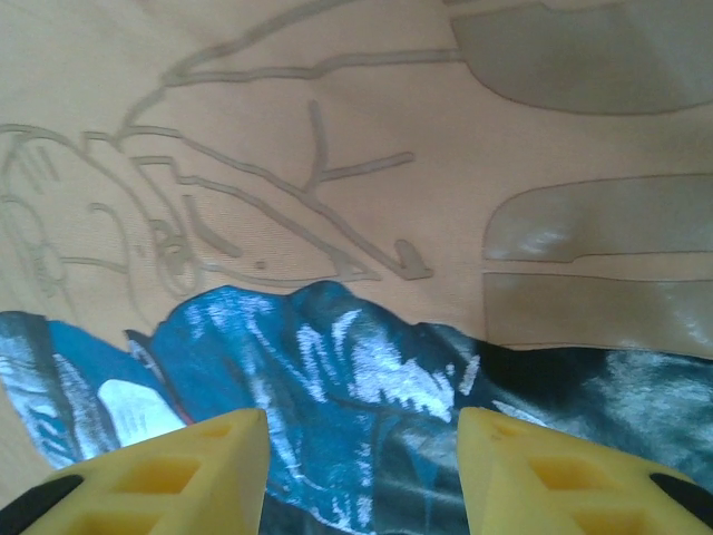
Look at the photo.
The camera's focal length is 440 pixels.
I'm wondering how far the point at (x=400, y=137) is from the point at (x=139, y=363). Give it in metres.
0.142 metres
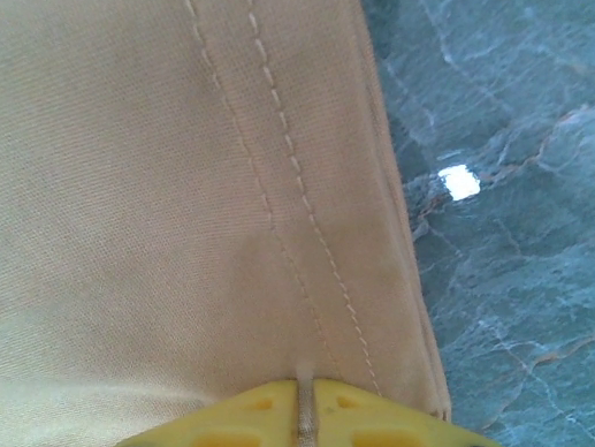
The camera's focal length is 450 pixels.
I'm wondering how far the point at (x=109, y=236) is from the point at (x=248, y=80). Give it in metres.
0.034 metres
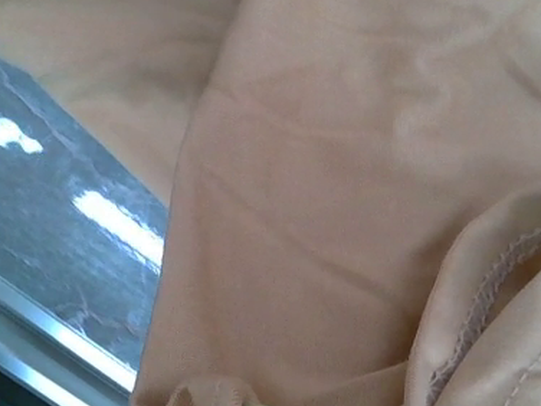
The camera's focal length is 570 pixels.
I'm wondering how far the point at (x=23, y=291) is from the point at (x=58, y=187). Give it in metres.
0.039 metres
